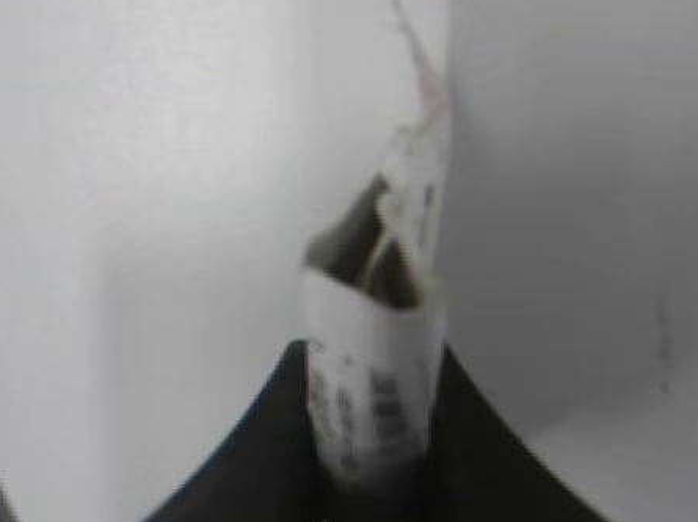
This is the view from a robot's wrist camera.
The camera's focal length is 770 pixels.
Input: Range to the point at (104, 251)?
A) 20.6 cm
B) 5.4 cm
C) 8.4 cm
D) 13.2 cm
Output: D
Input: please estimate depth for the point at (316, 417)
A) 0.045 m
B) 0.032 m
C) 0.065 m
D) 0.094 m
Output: D
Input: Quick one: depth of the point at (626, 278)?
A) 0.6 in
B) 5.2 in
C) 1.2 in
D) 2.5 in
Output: B
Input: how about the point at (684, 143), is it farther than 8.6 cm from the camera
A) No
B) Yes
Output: B
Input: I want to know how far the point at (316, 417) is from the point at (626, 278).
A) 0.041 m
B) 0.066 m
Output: B
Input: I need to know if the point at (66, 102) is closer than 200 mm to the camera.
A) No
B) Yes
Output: B
